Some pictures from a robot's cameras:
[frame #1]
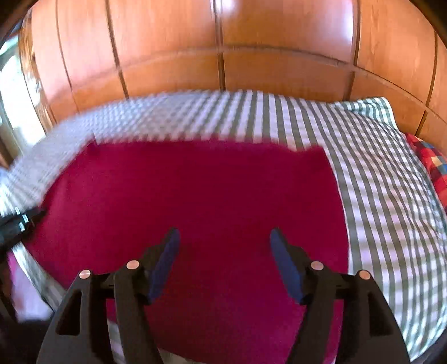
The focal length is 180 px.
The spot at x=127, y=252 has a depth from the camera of 0.148 meters.
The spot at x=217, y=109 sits 0.346 meters from the camera.
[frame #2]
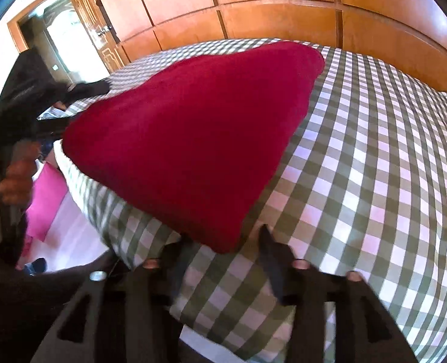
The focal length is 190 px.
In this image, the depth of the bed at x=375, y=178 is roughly 0.109 meters.
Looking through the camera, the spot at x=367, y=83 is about 0.185 meters away.
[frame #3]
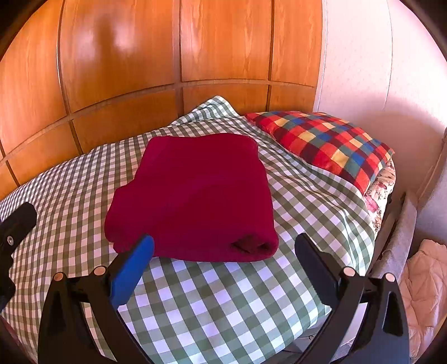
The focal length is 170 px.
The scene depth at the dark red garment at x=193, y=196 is 0.194 meters.
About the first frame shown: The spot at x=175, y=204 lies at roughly 0.183 meters from the camera.
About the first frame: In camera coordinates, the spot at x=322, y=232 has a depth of 0.148 meters.
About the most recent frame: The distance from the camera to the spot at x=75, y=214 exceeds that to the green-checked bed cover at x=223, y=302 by 0.080 meters.
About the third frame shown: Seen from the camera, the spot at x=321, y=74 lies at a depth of 0.681 meters.
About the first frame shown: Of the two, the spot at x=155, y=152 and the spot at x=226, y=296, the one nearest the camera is the spot at x=226, y=296.
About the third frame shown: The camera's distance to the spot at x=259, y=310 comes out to 0.144 meters.
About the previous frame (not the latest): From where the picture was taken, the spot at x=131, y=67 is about 0.555 meters away.
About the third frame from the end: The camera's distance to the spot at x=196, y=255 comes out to 0.145 meters.
